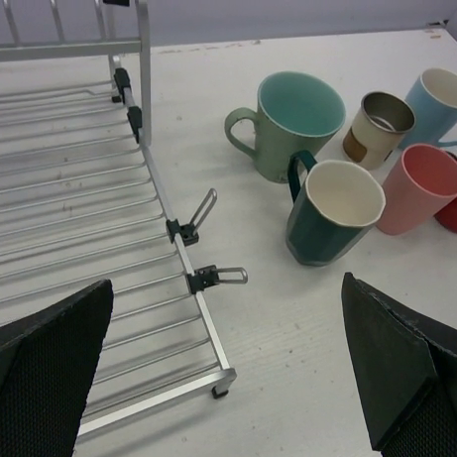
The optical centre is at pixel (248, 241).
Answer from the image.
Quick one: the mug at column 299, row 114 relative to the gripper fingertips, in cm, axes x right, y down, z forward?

(7.5, -18.8, 35.2)

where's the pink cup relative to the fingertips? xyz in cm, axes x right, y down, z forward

(19.3, -7.0, 28.5)

